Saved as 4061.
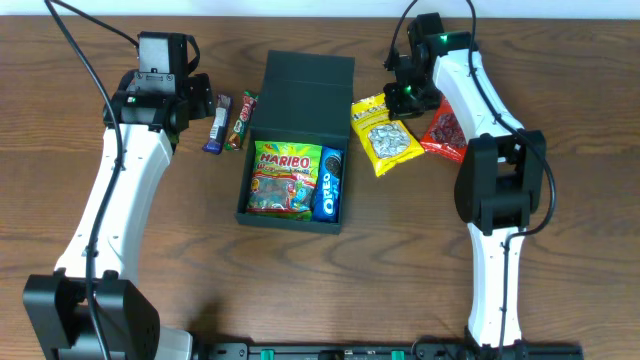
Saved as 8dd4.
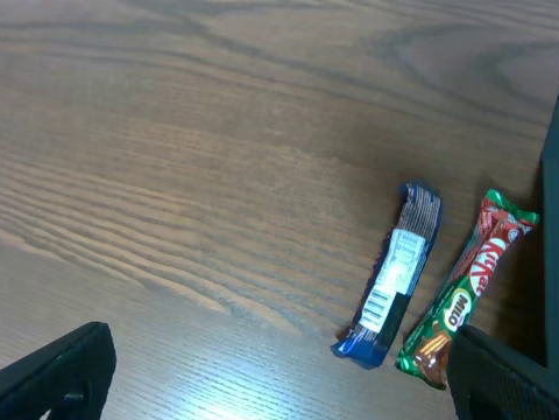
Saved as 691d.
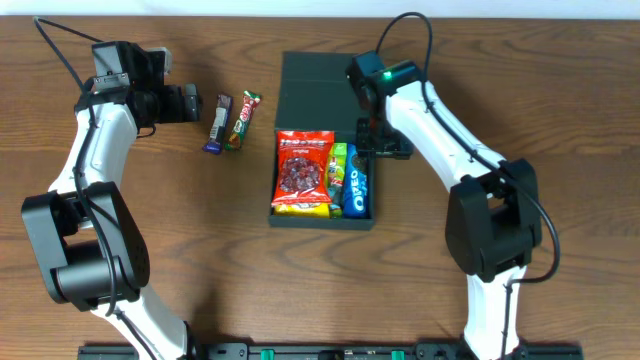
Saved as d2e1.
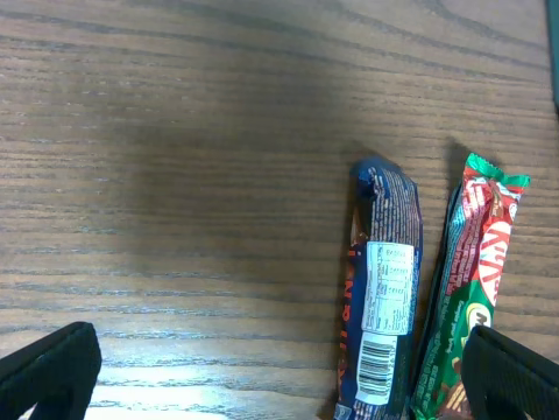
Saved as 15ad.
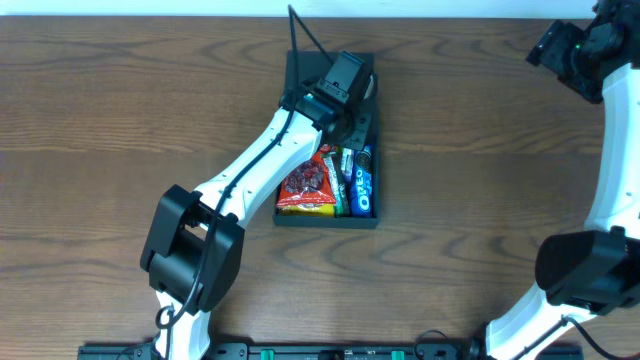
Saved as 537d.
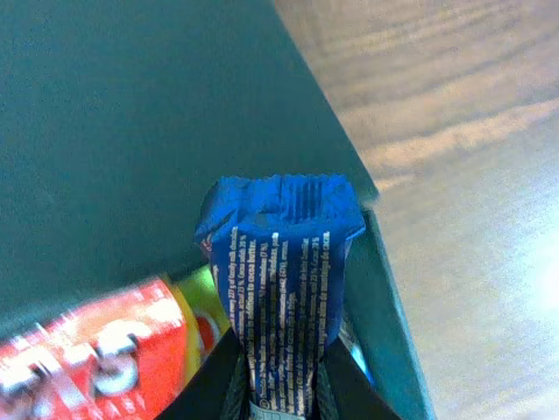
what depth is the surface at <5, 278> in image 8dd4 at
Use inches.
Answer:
13 inches
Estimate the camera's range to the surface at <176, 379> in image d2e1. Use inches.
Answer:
7 inches
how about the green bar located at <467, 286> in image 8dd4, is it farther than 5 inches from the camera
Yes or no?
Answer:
yes
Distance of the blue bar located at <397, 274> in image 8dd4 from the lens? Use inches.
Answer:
10 inches
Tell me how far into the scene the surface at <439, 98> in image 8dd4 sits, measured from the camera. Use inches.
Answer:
12 inches
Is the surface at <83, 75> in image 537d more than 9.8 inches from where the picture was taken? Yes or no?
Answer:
no
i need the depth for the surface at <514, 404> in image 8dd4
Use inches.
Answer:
3 inches
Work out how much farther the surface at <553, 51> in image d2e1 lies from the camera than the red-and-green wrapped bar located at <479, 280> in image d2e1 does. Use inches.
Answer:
2 inches
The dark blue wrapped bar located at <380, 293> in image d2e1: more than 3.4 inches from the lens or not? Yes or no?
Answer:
yes
